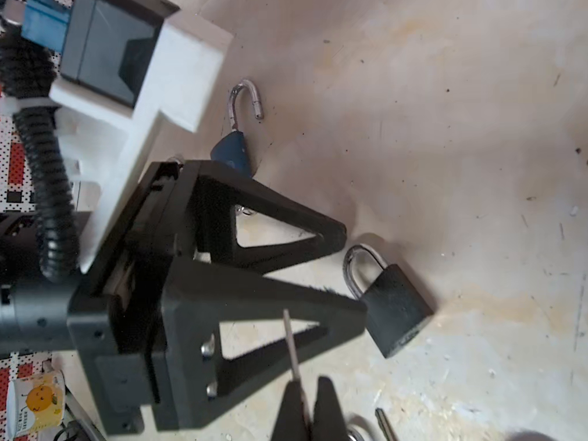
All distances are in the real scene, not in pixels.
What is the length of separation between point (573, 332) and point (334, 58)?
0.17 metres

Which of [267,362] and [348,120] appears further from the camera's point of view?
[348,120]

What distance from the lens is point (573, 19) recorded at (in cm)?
14.0

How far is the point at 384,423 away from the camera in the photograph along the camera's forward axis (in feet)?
0.66

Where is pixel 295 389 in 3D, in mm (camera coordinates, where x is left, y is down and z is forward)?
(-1, 34, 89)

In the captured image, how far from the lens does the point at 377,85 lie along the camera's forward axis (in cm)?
20.5

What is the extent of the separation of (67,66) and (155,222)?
0.204ft

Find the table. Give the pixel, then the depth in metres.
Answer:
[583, 85], 0.138 metres

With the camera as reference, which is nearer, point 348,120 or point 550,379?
point 550,379

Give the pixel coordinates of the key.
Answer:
[289,345]

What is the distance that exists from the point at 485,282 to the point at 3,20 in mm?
195

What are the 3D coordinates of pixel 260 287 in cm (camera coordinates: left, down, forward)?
(1.2, 2.2, 14.5)

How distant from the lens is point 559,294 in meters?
0.15

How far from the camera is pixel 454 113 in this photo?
6.85 inches

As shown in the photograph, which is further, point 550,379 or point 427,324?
point 427,324

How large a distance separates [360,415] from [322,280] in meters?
0.07

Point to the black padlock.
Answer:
[393,304]

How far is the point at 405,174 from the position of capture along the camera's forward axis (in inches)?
7.61

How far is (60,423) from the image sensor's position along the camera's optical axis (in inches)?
25.08

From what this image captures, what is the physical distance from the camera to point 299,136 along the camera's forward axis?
250 mm
